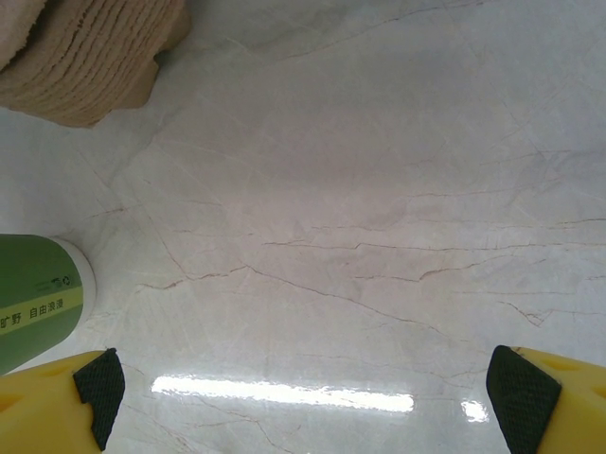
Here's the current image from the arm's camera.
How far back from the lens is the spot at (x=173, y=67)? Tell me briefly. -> 20.6 cm from the camera.
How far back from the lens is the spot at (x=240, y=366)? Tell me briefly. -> 20.6 cm from the camera.
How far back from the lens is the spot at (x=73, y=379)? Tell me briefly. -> 7.5 cm from the camera.
